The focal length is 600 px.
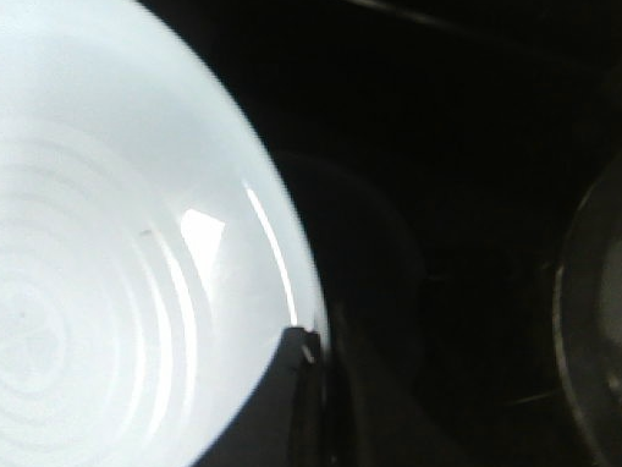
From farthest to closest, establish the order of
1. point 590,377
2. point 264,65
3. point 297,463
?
point 264,65
point 590,377
point 297,463

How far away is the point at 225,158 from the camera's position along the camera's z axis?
0.132 m

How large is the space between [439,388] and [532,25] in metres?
0.136

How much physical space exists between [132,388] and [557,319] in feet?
0.451

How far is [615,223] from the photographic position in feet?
0.644

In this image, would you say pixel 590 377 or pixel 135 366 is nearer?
pixel 135 366

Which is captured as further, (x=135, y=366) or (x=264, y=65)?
(x=264, y=65)

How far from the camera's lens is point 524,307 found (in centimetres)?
21.2

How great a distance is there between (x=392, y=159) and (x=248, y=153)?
0.359 feet

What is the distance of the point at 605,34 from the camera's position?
0.212 metres

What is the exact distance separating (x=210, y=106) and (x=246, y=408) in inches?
2.73

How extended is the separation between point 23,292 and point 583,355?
0.167 m

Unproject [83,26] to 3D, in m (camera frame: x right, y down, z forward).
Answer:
(-0.050, -0.046, 0.132)

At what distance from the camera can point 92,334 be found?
0.146 metres

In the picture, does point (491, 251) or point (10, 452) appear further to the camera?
point (491, 251)

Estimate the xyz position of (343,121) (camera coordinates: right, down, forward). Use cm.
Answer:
(1.3, -4.4, 23.5)

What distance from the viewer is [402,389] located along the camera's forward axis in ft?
0.294

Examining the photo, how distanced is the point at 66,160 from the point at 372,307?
0.402 feet

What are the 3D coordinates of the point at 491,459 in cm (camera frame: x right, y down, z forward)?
(6.2, 7.7, 21.1)

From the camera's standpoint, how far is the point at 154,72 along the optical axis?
0.434 ft

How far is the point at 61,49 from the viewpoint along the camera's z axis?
13.7 centimetres

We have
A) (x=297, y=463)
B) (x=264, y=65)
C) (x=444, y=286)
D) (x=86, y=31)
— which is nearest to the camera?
(x=297, y=463)

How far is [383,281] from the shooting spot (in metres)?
0.225
